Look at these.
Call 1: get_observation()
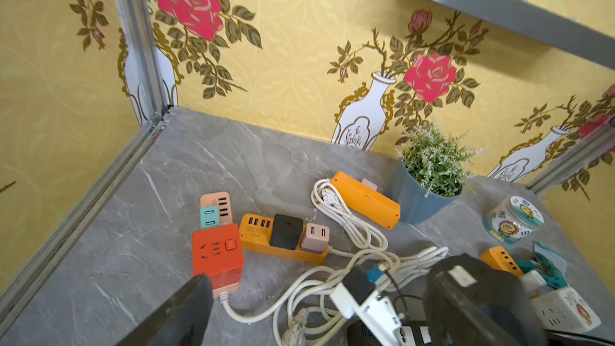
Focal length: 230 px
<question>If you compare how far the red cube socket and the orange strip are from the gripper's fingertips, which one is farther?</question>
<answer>The orange strip</answer>
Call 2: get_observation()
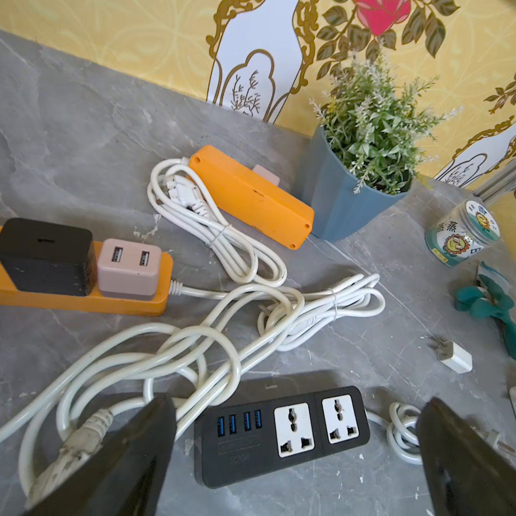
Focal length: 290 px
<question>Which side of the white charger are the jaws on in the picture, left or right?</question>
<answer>Left</answer>
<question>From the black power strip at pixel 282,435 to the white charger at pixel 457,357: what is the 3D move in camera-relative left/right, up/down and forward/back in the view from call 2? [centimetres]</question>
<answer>Right: 23.0 cm, then up: 1.2 cm, then forward: 14.3 cm</answer>
